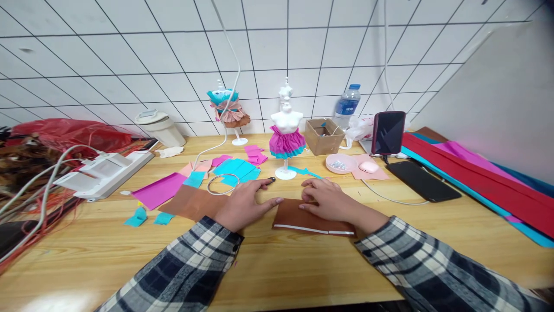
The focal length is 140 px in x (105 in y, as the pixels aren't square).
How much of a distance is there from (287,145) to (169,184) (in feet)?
1.16

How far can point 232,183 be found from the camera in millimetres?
373

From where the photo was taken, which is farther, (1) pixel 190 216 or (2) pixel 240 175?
(2) pixel 240 175

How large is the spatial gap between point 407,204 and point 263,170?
1.211 ft

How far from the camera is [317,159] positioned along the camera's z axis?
1.480ft

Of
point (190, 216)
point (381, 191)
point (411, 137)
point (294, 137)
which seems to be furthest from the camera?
point (411, 137)

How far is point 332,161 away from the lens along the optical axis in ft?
1.38

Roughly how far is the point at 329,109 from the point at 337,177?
50.5cm

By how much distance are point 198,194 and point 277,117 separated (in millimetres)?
319

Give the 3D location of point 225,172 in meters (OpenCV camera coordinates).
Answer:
(-0.168, 0.058, 0.402)

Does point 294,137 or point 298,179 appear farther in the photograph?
point 298,179

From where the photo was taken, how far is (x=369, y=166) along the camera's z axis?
1.305 ft

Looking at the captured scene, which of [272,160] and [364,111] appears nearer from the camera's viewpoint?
[272,160]

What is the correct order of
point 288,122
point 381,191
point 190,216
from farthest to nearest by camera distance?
point 381,191, point 190,216, point 288,122

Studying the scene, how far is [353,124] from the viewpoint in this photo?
0.51m

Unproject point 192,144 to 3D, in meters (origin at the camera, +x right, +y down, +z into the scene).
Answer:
(-0.356, -0.069, 0.539)

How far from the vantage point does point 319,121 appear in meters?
0.50

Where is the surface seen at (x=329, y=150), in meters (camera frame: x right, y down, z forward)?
(0.158, -0.031, 0.445)

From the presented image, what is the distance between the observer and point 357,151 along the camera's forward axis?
47.3 cm

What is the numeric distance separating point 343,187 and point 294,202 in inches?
5.53

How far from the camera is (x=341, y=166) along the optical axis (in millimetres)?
411

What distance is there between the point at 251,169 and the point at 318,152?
0.751 ft

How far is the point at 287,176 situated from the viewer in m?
0.39
